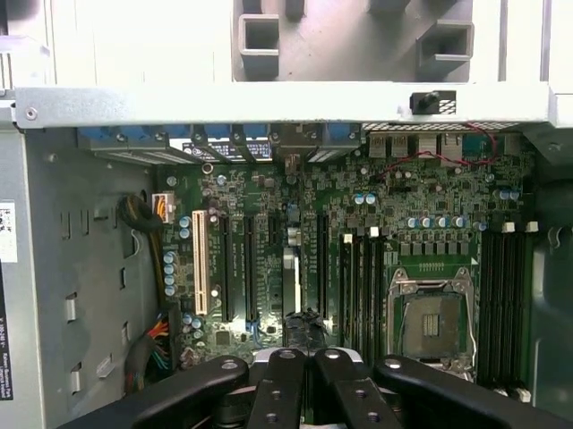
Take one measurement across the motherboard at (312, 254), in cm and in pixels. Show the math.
True size ≈ 31.5 cm
Opposite edges: (164, 251), (527, 260)
Size in the image = √((527 − 164)² + (260 − 251)²) = 363 px
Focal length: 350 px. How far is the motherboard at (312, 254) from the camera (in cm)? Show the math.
Distance = focal length × true size / size in the image = 350 × 31.5 / 363 = 30.4 cm
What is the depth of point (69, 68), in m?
0.304
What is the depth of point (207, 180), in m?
0.295
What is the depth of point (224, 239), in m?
0.294
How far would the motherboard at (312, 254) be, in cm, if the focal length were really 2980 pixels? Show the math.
Distance = focal length × true size / size in the image = 2980 × 31.5 / 363 = 258.6 cm
